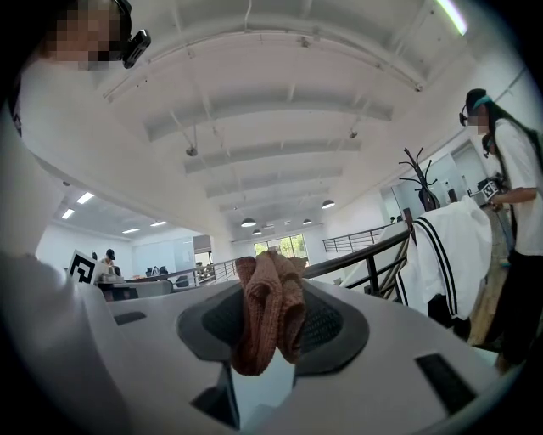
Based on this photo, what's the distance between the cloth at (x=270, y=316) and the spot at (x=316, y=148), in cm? 421.4 centimetres.
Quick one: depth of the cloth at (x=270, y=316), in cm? 7.0 centimetres.
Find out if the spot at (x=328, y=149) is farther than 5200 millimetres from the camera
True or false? False.
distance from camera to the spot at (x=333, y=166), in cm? 456.2 centimetres.
